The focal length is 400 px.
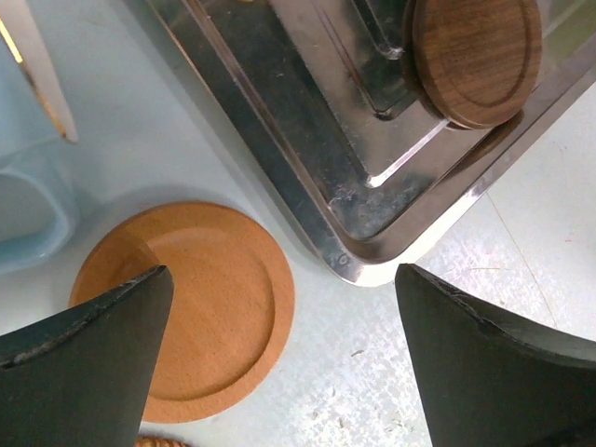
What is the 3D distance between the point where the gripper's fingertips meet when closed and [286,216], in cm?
3.7

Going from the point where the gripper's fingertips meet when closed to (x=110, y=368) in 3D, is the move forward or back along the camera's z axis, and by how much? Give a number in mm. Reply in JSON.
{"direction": "back", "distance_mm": 51}

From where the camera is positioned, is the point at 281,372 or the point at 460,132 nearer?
the point at 281,372

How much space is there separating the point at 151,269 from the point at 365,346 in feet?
0.392

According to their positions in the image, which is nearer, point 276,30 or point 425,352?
point 425,352

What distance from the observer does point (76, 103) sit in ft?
0.455

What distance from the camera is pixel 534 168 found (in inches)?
9.97

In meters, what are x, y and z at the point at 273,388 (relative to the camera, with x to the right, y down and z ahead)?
(-0.012, 0.077, 0.186)

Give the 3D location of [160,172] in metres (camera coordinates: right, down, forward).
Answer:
(-0.053, -0.020, 0.154)

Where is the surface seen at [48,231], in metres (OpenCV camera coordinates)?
(-0.088, 0.003, 0.138)

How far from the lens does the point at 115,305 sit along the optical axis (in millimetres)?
102

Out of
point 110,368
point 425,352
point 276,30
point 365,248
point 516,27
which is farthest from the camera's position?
point 516,27

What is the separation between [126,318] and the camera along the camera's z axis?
10.8 centimetres

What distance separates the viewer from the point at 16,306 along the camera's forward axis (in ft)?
0.447

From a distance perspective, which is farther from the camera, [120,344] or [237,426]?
[237,426]

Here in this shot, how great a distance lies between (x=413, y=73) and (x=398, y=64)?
0.010 meters

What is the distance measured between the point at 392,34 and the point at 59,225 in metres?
0.169

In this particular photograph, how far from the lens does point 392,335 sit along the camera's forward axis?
215mm

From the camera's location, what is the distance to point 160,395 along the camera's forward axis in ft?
0.513

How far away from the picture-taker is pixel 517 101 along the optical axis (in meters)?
0.226

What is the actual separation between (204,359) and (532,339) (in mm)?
123

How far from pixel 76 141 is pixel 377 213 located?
13.6 centimetres

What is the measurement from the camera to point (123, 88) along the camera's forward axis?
0.145 metres

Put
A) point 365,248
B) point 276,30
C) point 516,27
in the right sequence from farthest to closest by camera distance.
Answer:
1. point 516,27
2. point 365,248
3. point 276,30

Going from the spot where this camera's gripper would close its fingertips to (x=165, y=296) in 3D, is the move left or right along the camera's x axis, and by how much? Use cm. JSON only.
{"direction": "left", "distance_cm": 4.2}

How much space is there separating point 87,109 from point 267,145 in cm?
6.8

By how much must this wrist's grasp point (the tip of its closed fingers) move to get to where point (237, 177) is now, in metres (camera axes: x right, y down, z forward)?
(-0.019, -0.039, 0.018)
